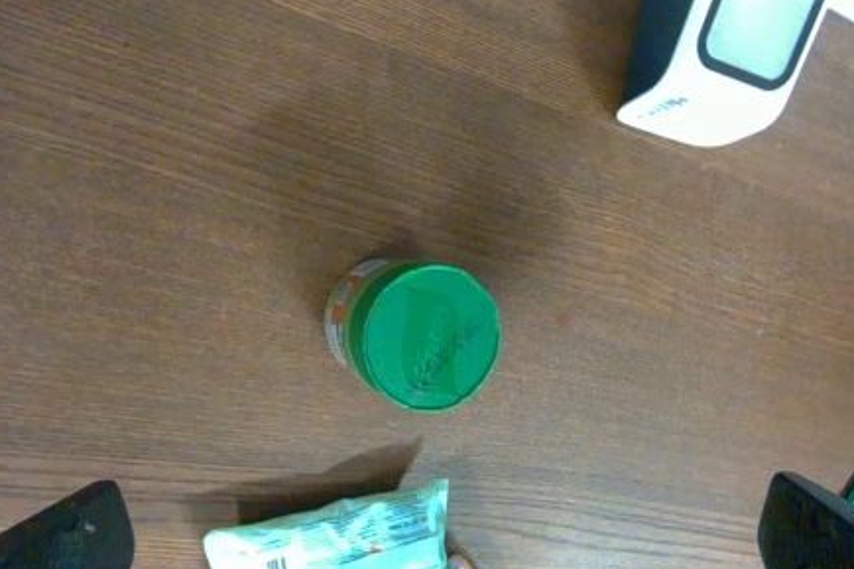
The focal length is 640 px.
> Horizontal alignment with the scanner at (729, 30) requires moving which way, left or right?
right
> How far is the scanner at (729, 30) beyond where the jaws currently end, along the gripper axis (centimetres)?
30.7
> In the image seen by the wrist camera, must the arm shift upward or downward to aim at the scanner at (729, 30)?
up
